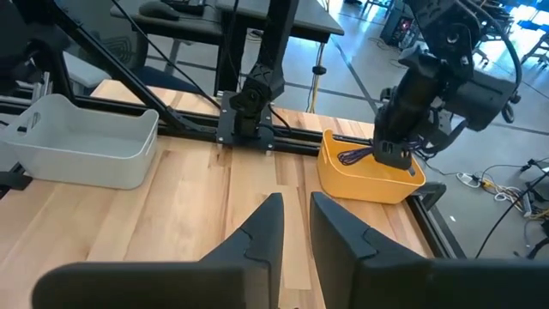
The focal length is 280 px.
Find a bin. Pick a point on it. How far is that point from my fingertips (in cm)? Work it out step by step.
Where the fingertips would meet: pixel (298, 203), depth ≈ 10.9 cm
Bin: pixel (369, 179), depth ≈ 51.6 cm
Ahead = object depth − fingertip depth = 51.6 − 10.9 = 40.7 cm
Right of the fingertips ≈ 17.1 cm
Down from the fingertips ≈ 2.6 cm
Total distance = √(ahead² + right² + down²) = √(40.7² + 17.1² + 2.6²) = 44.2 cm
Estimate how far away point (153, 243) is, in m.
0.407
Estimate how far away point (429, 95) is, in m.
0.394
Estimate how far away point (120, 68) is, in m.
0.486
